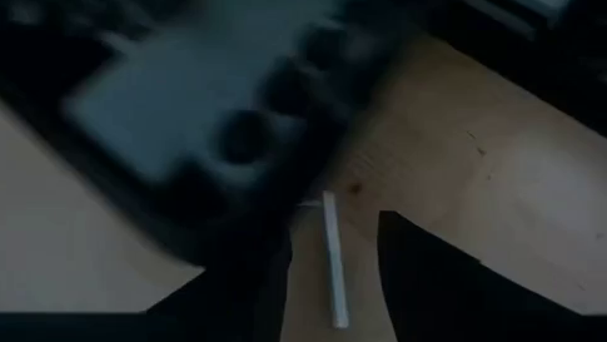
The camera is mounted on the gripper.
camera to pixel column 392, row 214 distance pls
Answer in centimeters.
Estimated at 10.5 cm.

distance pixel column 553, row 152 and pixel column 391, row 182
Answer in centimeters.
It's about 5.5 cm.

how far away is pixel column 391, row 182 from the camera in this shot
Answer in centimeters.
About 12.9 cm from the camera.

Depth to pixel column 532, row 274, please. Answer in centimeters.
About 11.6 cm.

